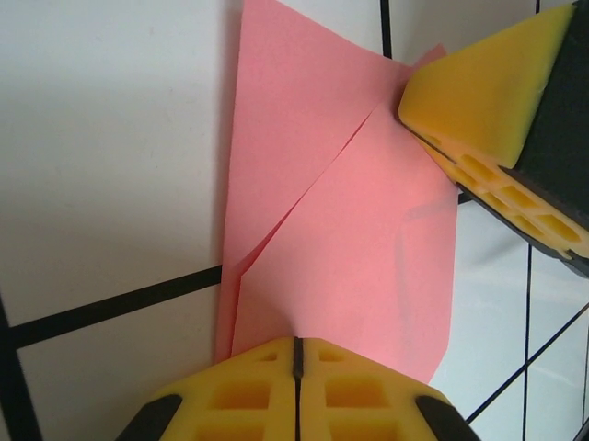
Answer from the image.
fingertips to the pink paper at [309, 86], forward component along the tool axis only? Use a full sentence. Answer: Along where the gripper points, the separation between its tips and the pink paper at [309, 86] is 2.5 centimeters.
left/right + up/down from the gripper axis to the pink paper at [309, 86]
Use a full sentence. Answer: The in-plane displacement from the gripper axis to the pink paper at [309, 86] amounts to 0.3 centimeters to the right and 6.3 centimeters up.
